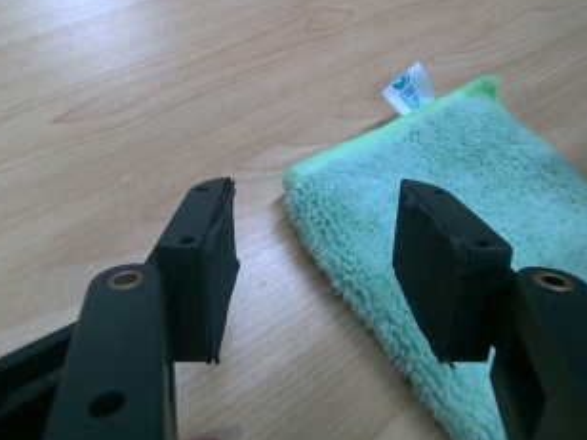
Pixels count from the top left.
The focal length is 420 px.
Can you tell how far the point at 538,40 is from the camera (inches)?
9.4 in.
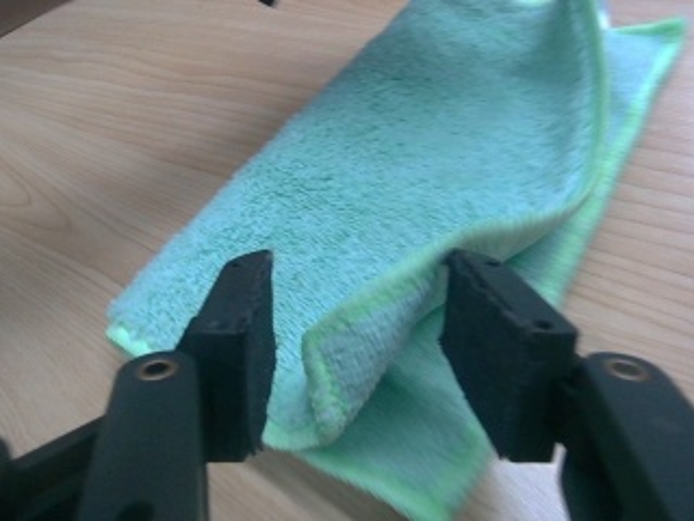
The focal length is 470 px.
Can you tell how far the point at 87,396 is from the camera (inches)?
5.9 in.
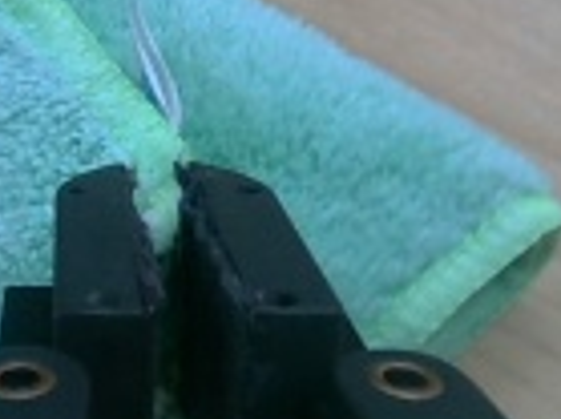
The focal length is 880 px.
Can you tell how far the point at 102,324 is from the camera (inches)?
2.9 in.
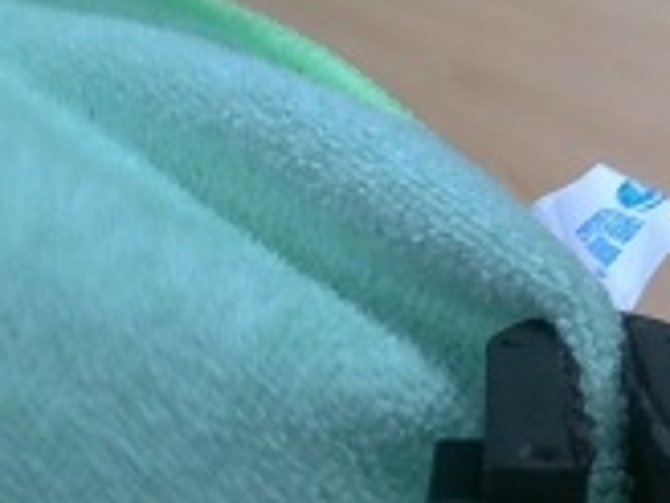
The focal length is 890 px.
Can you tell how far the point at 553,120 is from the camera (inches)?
14.1 in.
